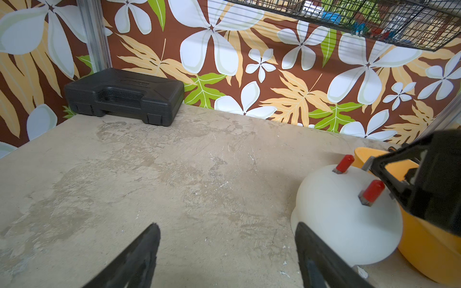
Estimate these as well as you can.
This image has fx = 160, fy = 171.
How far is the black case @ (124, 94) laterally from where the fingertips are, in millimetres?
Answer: 248 millimetres left.
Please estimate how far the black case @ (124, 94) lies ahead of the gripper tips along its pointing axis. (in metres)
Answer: 0.329 metres more.
